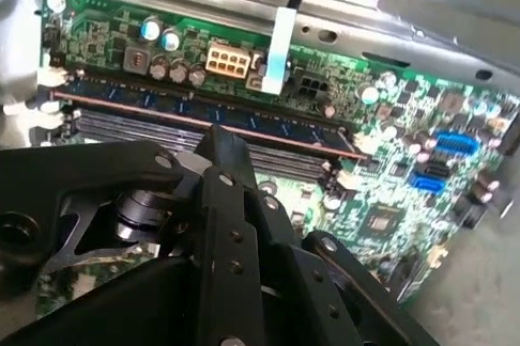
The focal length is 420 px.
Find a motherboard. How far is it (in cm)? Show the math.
Location: (381, 155)
Edge pixels: (61, 102), (508, 209)
Apparent size = √((508 − 61)² + (209 − 102)²) = 460 px
Physical size ≈ 23.5 cm
Depth = focal length × physical size / apparent size = 420 × 23.5 / 460 = 21.5 cm
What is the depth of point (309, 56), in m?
0.20
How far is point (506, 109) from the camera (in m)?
0.21
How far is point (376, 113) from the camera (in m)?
0.21
